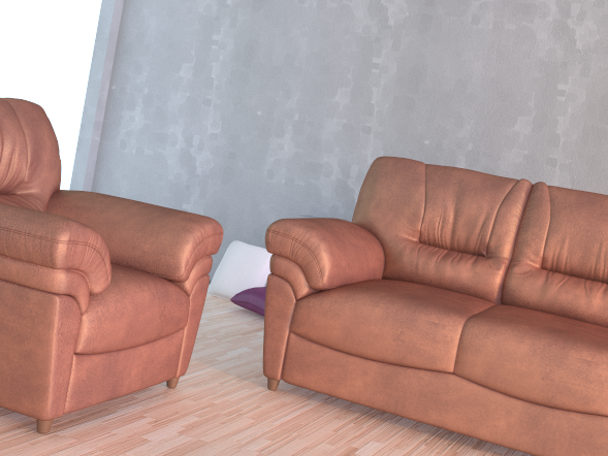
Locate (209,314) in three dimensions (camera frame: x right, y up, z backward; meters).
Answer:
(-0.48, -0.44, -4.71)

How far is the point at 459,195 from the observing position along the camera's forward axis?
3.95 m

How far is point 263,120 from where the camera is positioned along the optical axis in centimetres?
543

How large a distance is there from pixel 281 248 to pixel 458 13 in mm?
2150

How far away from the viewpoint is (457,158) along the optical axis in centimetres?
496

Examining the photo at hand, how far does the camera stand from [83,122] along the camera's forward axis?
5.83 m

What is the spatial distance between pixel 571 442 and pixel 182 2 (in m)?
3.72

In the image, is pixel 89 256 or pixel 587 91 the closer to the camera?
pixel 89 256

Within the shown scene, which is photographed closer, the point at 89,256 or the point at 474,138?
the point at 89,256

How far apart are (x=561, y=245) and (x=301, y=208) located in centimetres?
194

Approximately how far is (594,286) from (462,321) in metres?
0.72

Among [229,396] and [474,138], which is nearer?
[229,396]

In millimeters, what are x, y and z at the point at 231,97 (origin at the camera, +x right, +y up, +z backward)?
(-435, 788, -5509)

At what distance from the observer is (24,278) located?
2.58 m

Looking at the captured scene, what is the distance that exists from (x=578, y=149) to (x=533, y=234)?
1.13 meters

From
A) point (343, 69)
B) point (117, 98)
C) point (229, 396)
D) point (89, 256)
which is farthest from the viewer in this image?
point (117, 98)

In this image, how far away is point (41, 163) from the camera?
11.0ft

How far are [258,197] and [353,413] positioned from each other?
2.25 meters

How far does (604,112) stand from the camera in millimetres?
4646

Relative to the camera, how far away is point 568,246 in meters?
3.72

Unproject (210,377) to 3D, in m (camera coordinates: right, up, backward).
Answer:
(-0.36, -0.57, -3.56)

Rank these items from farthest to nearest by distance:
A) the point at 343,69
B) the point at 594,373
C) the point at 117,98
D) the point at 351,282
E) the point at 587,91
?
the point at 117,98 → the point at 343,69 → the point at 587,91 → the point at 351,282 → the point at 594,373

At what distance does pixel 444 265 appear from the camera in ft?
12.5
